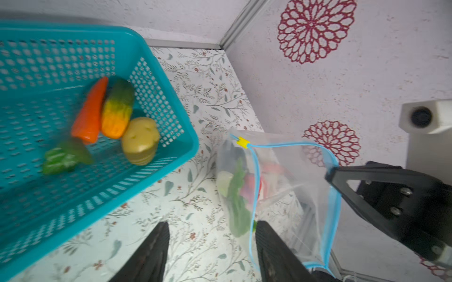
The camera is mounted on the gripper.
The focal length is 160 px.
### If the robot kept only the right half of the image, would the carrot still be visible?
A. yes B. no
B.

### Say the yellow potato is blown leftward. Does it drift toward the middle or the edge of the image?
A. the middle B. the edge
B.

